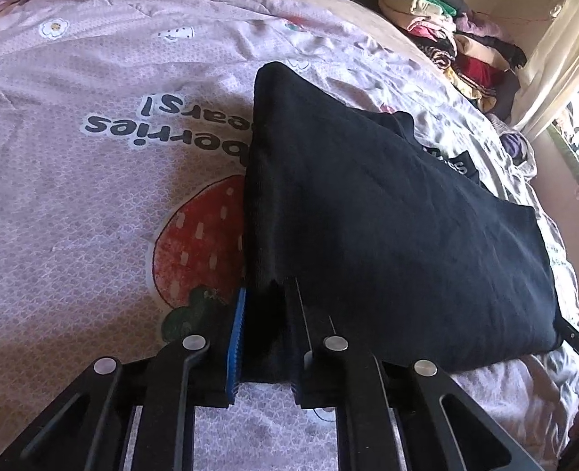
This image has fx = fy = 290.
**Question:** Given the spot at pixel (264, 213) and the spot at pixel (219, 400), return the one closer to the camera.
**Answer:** I'd say the spot at pixel (219, 400).

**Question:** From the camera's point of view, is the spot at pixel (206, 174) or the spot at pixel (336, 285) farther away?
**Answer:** The spot at pixel (206, 174), I'd say.

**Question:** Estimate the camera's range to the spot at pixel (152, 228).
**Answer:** I'd estimate 133 millimetres.

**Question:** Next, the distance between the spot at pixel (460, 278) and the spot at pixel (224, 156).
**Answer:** Close to 179 millimetres.

